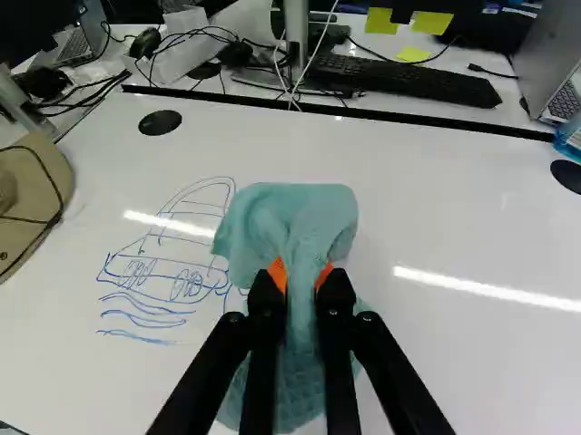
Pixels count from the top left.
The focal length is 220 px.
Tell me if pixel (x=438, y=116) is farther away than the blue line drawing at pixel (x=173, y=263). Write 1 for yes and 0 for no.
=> 1
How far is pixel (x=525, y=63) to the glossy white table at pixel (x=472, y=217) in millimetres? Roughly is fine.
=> 530
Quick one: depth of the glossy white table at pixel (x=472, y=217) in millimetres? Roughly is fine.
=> 341
